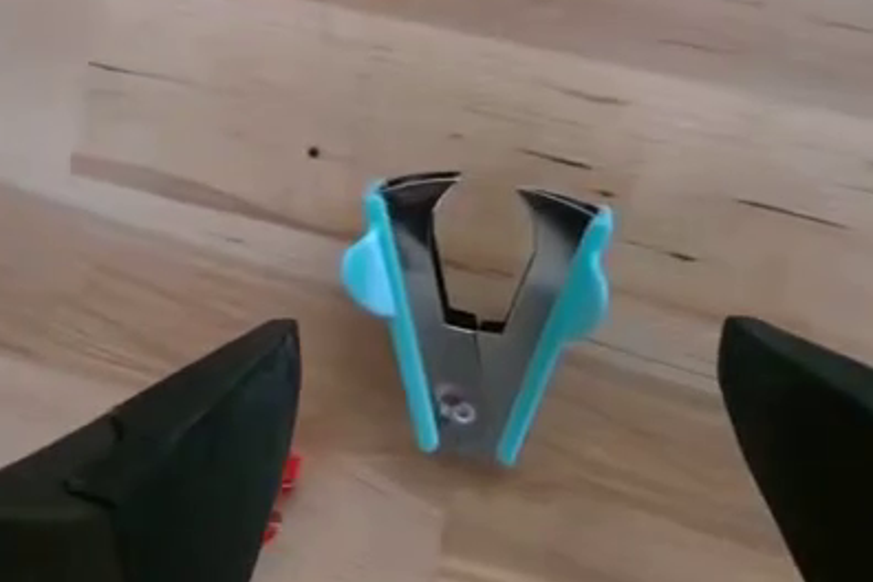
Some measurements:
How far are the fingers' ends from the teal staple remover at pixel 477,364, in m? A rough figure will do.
0.02 m.
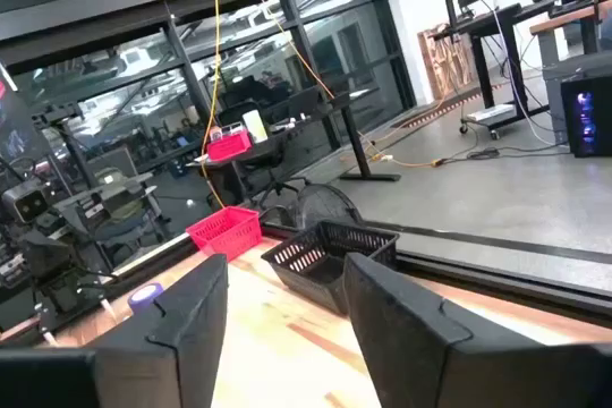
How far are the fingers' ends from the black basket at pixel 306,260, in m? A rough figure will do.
0.43 m.
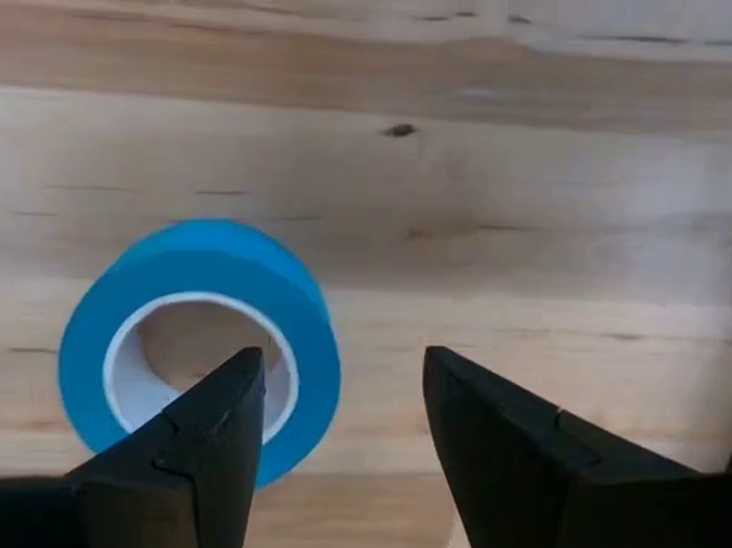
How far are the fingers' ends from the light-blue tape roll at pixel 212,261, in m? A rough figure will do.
0.04 m.
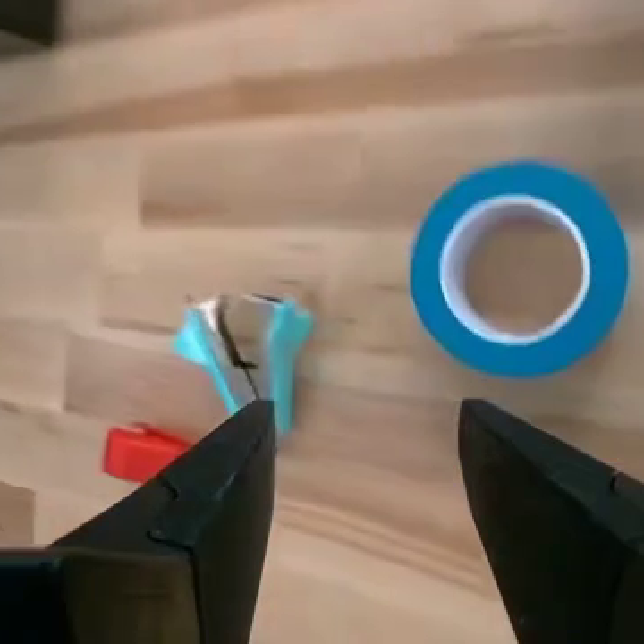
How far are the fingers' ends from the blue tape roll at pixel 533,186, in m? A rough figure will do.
0.09 m.
